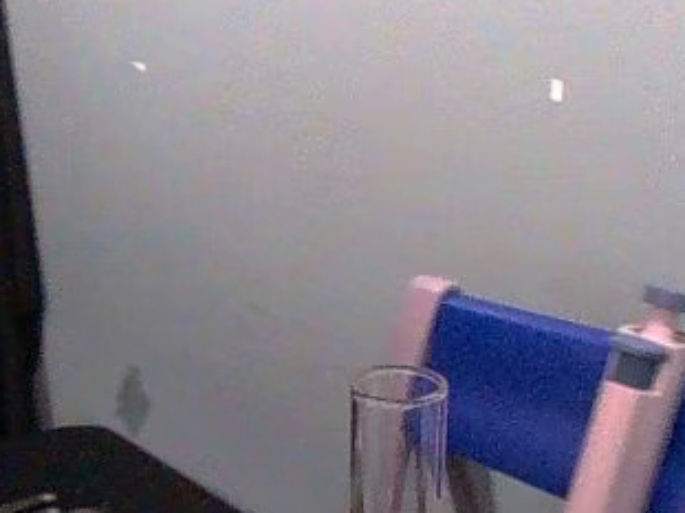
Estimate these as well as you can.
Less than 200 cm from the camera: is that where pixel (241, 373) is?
Yes.
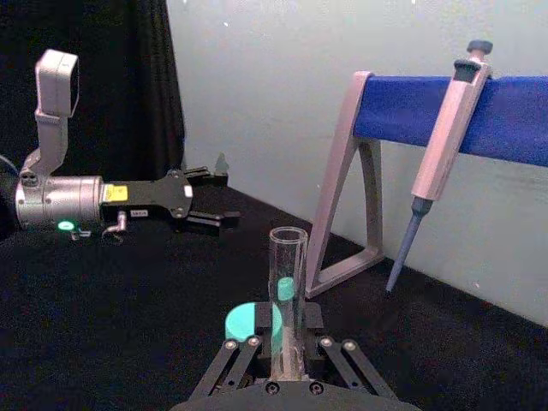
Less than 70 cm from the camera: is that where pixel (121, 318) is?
Yes.
